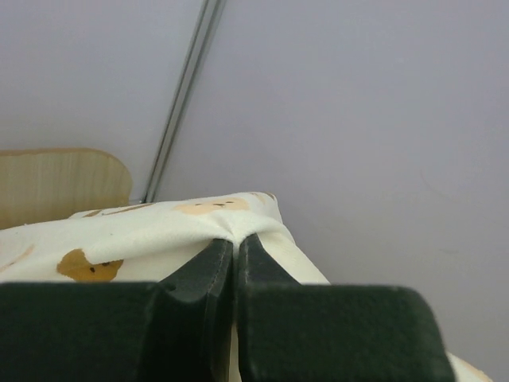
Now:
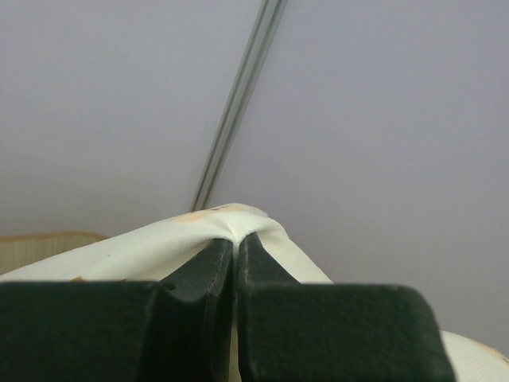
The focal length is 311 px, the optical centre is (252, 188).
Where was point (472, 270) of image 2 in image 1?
[386, 193]
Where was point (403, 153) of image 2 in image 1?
[340, 88]
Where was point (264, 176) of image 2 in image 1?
[223, 115]
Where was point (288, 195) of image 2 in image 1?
[243, 133]
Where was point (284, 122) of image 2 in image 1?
[241, 61]
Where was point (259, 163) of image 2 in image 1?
[219, 103]
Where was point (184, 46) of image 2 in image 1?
out of view
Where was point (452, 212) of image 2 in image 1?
[375, 142]
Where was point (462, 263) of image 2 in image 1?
[379, 187]
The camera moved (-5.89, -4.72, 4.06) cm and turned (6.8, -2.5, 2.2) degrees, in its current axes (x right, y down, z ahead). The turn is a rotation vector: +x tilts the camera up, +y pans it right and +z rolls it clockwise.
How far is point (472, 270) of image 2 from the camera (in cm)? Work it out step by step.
Match in image 1: (386, 193)
Lens distortion: small
Without the rotation = (386, 193) rotated by (-6.8, 2.5, -2.2) degrees = (404, 225)
Shift in x = 404 - 472 = -68 px
Pixels from centre = 404 - 252 = 152 px
Depth = (focal length × move right - pixels from centre × move ahead) / shift = (311 × (-5.89) - 152 × 4.06) / (-68) = (-1831.79 - 617.12) / (-68) = -2448.91 / (-68) = 36.0 cm
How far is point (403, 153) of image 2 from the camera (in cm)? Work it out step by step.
Match in image 1: (340, 88)
Lens distortion: small
Without the rotation = (340, 88) rotated by (-6.8, 2.5, -2.2) degrees = (349, 123)
Shift in x = 349 - 403 = -54 px
Pixels from centre = 349 - 252 = 97 px
Depth = (focal length × move right - pixels from centre × move ahead) / shift = (311 × (-5.89) - 97 × 4.06) / (-54) = (-1831.79 - 393.82) / (-54) = -2225.61 / (-54) = 41.2 cm
